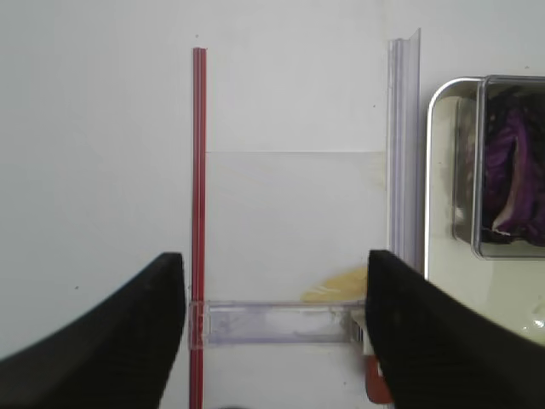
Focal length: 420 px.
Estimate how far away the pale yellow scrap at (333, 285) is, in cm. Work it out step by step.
True size ≈ 2.3 cm
Edge pixels: (332, 276), (337, 302)
Size in pixels = √((337 - 332)² + (302 - 276)²) = 26 px
Depth = focal length × true size / size in pixels = 420 × 2.3 / 26 = 37.2 cm
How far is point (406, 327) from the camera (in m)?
0.091
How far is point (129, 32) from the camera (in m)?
0.343
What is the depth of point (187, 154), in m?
0.347
